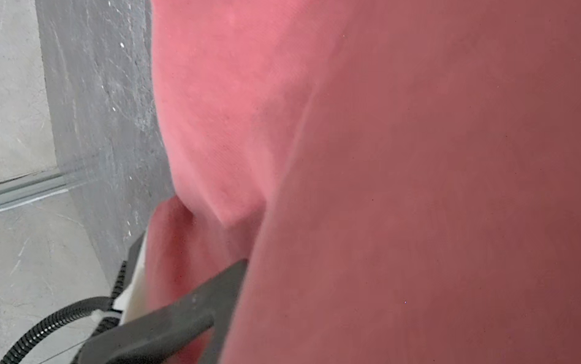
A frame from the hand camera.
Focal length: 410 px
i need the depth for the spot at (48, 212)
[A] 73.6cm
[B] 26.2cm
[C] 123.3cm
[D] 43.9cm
[A]

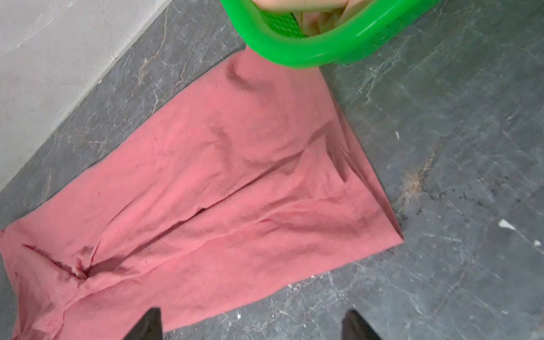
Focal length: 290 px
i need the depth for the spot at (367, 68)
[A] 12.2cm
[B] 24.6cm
[B]

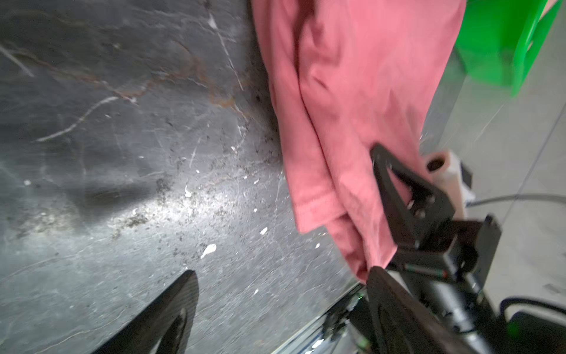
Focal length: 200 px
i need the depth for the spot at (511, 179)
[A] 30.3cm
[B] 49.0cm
[B]

